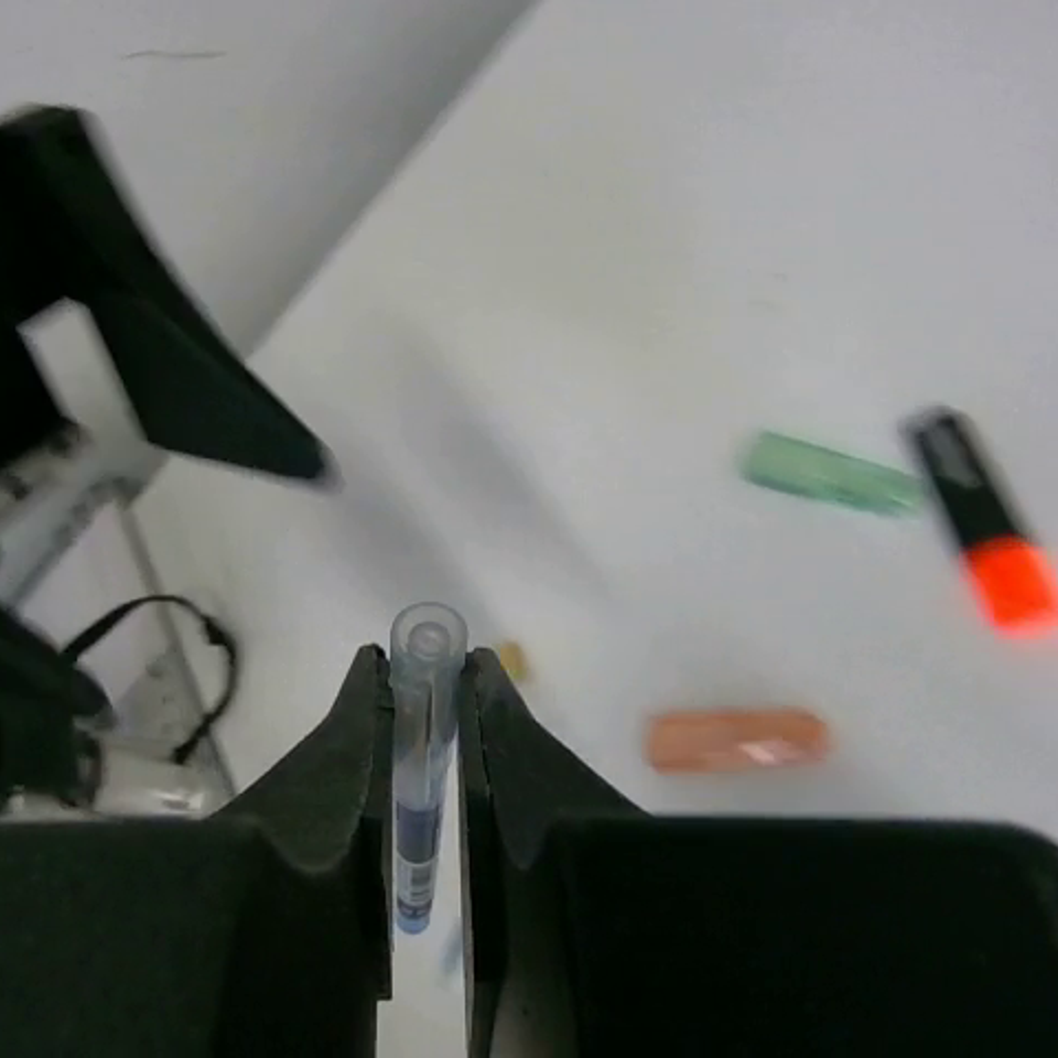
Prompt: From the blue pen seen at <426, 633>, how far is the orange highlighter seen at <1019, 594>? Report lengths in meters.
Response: It's about 0.331 m.

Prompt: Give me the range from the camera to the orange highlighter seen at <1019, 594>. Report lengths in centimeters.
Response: Depth: 35.3 cm.

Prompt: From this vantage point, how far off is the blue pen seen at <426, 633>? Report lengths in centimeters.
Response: Roughly 12.3 cm from the viewpoint.

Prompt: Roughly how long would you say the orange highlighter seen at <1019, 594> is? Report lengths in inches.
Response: Roughly 4.3 in.

